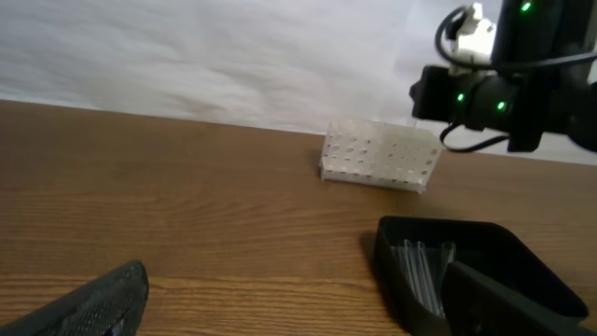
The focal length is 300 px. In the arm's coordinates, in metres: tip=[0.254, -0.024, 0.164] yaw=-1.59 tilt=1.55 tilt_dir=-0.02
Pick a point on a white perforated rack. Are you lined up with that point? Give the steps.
White perforated rack: pixel (382, 154)
Spot straight below the gripper: below the image
Offset right in the image ≈ 0.144 m
Offset up in the image ≈ 0.383 m
Image right, in the arm's axes = (cos(yaw), sin(yaw)) = (cos(-1.59), sin(-1.59)) = (-0.019, -1.000)
Image up, in the arm's axes = (-sin(yaw), cos(yaw)) = (1.000, -0.019)
Move = offset right · image right + offset up · image up = 0.144 · (-0.019, -1.000) + 0.383 · (1.000, -0.019) = (0.380, -0.151) m
Goal = tip + move = (0.254, -0.024) + (0.380, -0.151) = (0.634, -0.175) m
Length of the move = √(0.380² + (-0.151)²) = 0.409 m
Lined up (within 0.02 m)? 0.409 ≥ 0.02, so no
